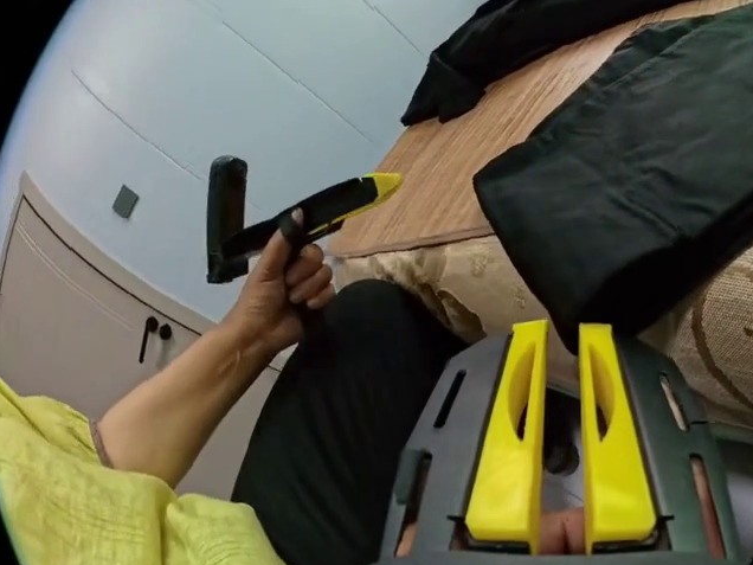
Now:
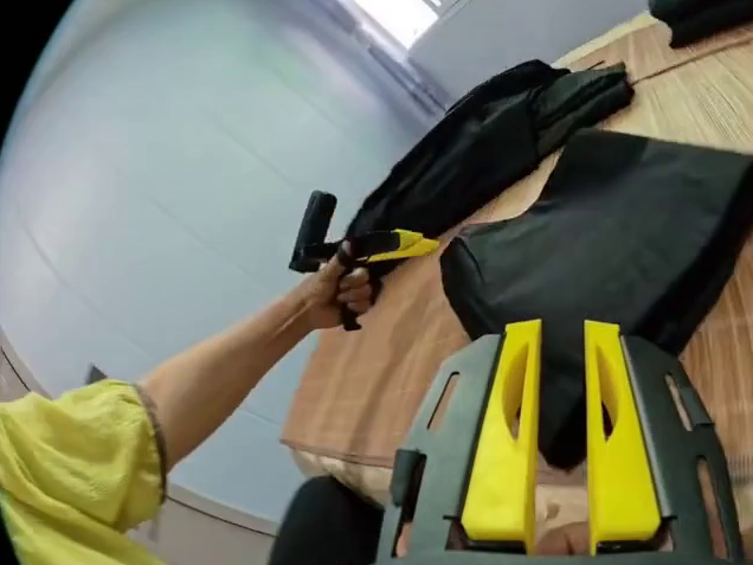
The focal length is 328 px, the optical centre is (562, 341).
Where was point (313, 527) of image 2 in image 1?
[350, 330]
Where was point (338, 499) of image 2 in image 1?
[393, 300]
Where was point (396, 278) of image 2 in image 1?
[507, 82]
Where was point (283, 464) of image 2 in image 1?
hidden
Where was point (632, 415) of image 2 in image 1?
moved
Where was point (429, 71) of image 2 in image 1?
out of view
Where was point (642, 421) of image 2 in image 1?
moved
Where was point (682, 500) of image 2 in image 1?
on the gripper
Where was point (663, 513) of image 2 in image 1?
on the gripper
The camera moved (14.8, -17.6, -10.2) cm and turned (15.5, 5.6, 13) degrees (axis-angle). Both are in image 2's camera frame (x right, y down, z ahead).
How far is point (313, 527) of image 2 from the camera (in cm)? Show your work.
Match in image 1: (350, 330)
Lens distortion: too large to triangulate
Depth by eye ≈ 40.6 cm
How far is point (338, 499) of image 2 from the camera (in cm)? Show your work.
Match in image 1: (393, 300)
Lens distortion: too large to triangulate
Depth by eye ≈ 46.9 cm
